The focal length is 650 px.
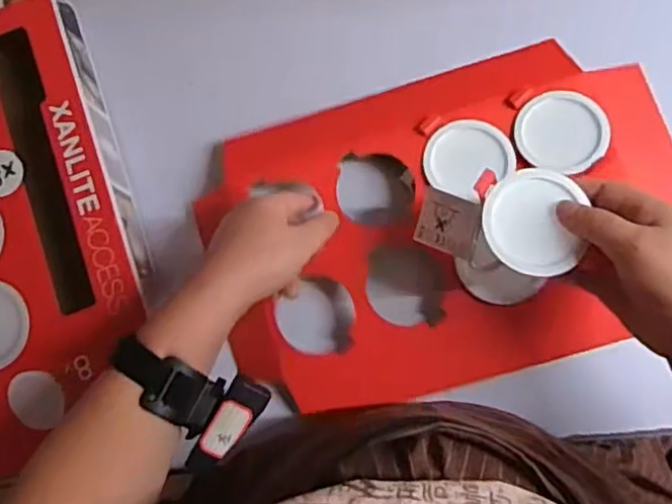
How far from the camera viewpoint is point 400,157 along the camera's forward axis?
0.540m

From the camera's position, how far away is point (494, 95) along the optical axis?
0.545 meters

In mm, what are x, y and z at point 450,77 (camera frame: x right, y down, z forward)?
(98, -148, 556)

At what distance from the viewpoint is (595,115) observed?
1.737 ft

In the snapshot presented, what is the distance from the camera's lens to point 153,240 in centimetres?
57.8

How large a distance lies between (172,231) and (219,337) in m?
0.179

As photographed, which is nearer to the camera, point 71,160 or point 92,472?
point 92,472

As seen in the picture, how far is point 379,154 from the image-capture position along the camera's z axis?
544 mm

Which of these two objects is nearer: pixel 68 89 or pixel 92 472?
pixel 92 472

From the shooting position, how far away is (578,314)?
0.496 metres

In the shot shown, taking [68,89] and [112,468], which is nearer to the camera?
[112,468]

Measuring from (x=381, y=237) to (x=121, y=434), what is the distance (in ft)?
0.814

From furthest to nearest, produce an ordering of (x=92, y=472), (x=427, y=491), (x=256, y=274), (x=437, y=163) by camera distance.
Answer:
(x=437, y=163)
(x=256, y=274)
(x=92, y=472)
(x=427, y=491)

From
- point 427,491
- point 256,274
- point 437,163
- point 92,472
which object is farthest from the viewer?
point 437,163

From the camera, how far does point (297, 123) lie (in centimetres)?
55.4

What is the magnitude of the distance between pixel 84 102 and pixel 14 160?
0.248 ft

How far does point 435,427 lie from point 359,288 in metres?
0.151

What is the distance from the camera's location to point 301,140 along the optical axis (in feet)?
1.808

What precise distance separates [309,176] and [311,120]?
1.95 inches

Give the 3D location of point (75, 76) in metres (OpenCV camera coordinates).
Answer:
(-0.219, -0.148, 0.547)

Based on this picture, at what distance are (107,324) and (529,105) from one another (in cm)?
38.4

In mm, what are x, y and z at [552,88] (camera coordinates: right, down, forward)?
(179, -136, 544)

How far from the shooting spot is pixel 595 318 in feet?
1.607
